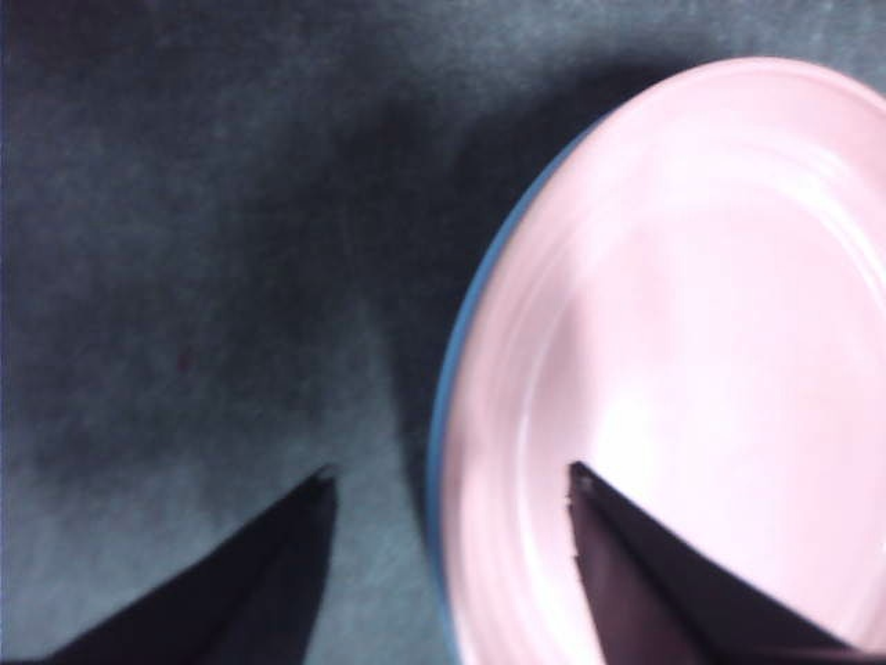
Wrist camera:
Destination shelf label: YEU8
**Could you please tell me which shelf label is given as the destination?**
The destination shelf label is YEU8.

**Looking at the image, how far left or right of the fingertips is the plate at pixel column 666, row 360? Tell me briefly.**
Probably 5.8 centimetres to the right.

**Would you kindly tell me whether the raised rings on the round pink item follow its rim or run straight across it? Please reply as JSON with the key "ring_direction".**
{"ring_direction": "follow the rim"}

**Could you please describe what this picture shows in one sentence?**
A pink plate with a blue edge showing beneath it sits on a dark grey surface, with two dark gripper fingers reaching in from the bottom of the view.

